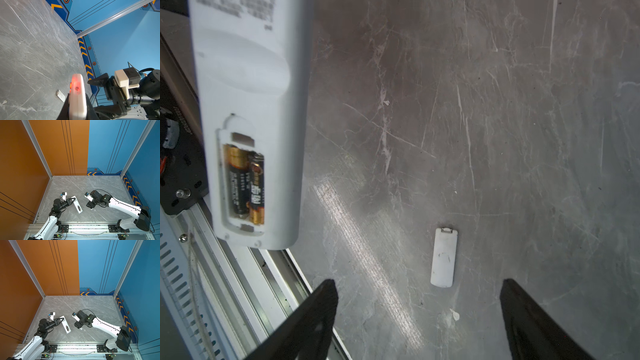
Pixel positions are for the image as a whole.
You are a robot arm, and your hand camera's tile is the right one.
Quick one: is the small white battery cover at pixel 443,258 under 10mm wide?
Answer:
No
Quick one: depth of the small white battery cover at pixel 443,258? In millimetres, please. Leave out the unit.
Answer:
226
